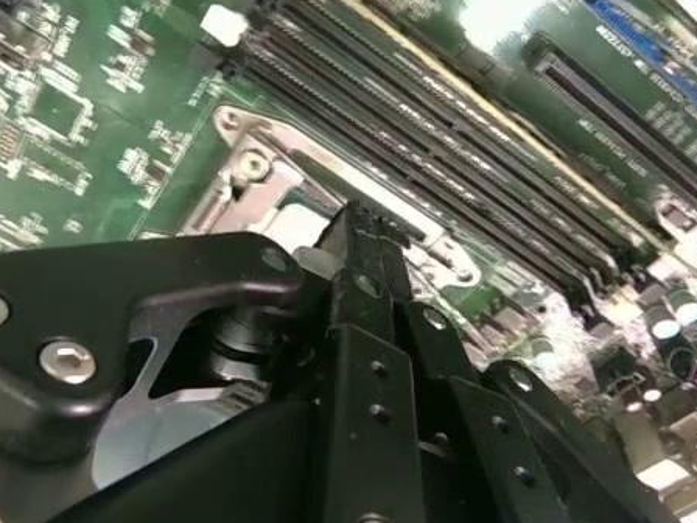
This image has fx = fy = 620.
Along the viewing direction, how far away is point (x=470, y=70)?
It's roughly 17.4 centimeters from the lens.
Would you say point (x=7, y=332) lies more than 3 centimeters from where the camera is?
yes
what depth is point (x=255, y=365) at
That's 10.9 centimeters.
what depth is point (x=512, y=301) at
It's about 22.0 centimeters away.
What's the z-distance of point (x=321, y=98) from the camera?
Looks like 18.0 centimeters.
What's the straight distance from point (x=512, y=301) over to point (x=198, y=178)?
approx 11.6 centimeters
